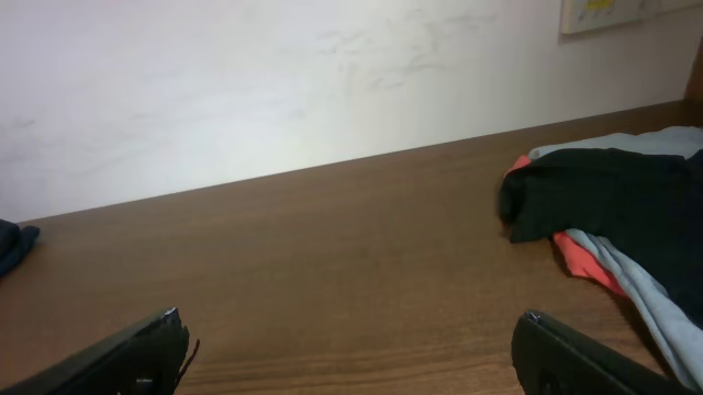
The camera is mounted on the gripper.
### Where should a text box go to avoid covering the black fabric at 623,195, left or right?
Left.

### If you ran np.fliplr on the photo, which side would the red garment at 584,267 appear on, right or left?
Left.

